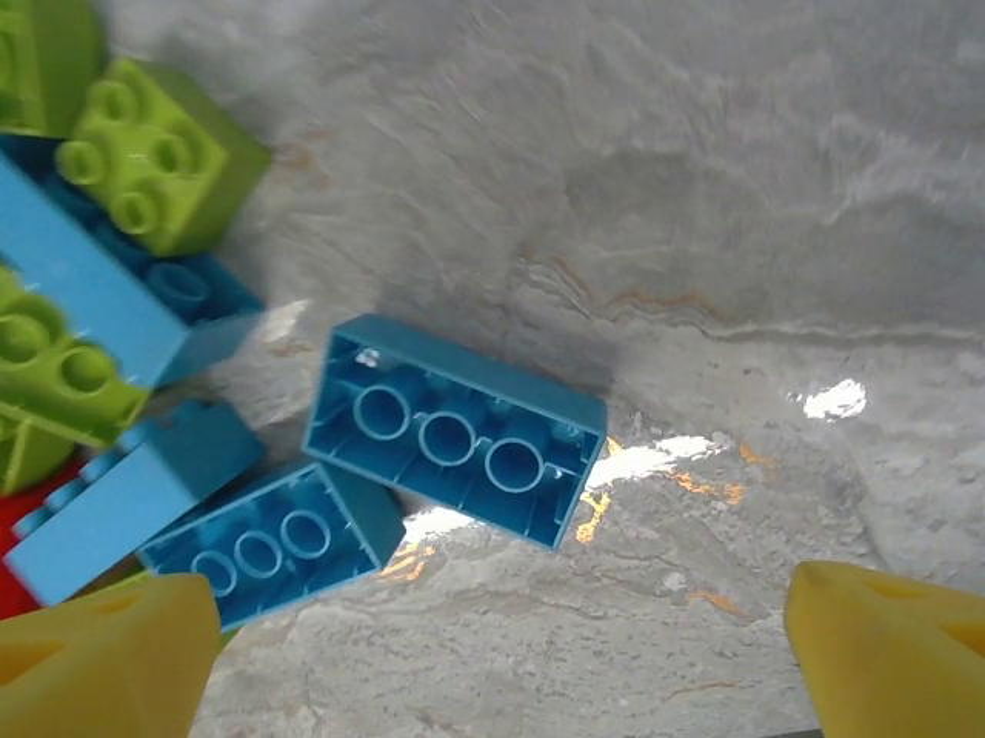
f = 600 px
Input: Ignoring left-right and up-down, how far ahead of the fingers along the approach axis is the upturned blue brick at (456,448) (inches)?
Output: 1.9
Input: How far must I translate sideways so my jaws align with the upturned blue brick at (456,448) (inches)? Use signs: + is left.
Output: 0.4
